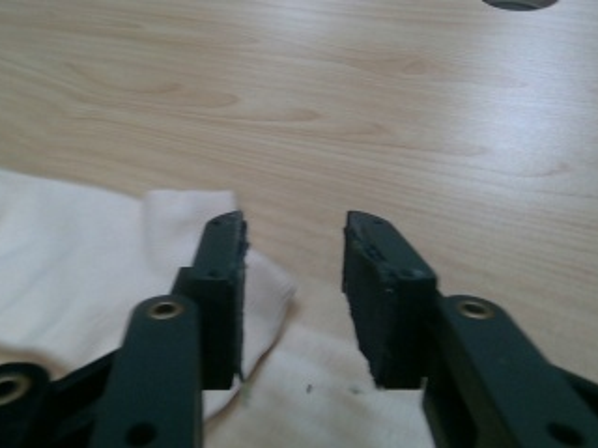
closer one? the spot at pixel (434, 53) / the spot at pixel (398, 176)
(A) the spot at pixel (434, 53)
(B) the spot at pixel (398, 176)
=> B
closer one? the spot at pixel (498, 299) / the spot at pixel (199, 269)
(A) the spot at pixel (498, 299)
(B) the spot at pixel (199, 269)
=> B
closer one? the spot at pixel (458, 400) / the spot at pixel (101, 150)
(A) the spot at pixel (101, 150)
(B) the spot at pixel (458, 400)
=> B
